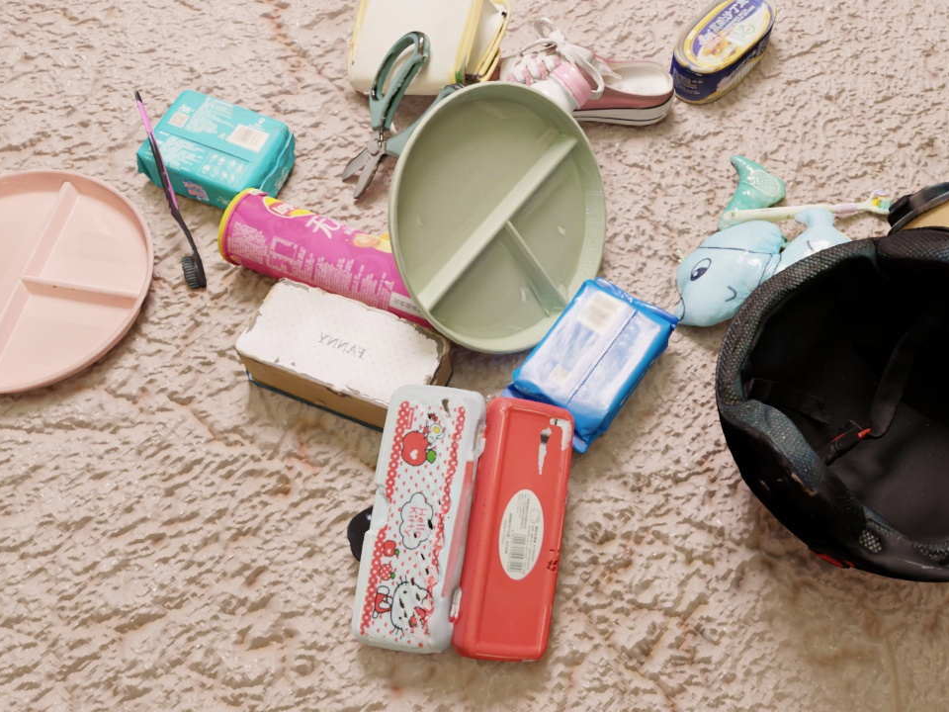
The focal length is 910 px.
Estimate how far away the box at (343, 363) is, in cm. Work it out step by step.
Edge pixels: (256, 312), (446, 384)
Physical size parallel to the image plane ≈ 17.4 cm
Apparent size = √((446 − 256)² + (384 − 312)²) = 203 px
Depth = focal length × physical size ÷ apparent size = 910 × 17.4 ÷ 203 = 78.0 cm
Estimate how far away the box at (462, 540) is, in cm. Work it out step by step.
Edge pixels: (474, 391), (438, 652)
Physical size parallel to the image plane ≈ 20.3 cm
Apparent size = √((474 − 438)² + (652 − 391)²) = 263 px
Depth = focal length × physical size ÷ apparent size = 910 × 20.3 ÷ 263 = 70.2 cm
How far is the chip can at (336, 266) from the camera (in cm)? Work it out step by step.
Edge pixels: (218, 250), (429, 324)
Physical size parallel to the image plane ≈ 20.0 cm
Apparent size = √((429 − 218)² + (324 − 250)²) = 224 px
Depth = focal length × physical size ÷ apparent size = 910 × 20.0 ÷ 224 = 81.2 cm
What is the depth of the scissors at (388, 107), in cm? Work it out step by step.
Edge pixels: (461, 83), (354, 197)
Physical size parallel to the image plane ≈ 14.6 cm
Apparent size = √((461 − 354)² + (197 − 83)²) = 156 px
Depth = focal length × physical size ÷ apparent size = 910 × 14.6 ÷ 156 = 85.2 cm
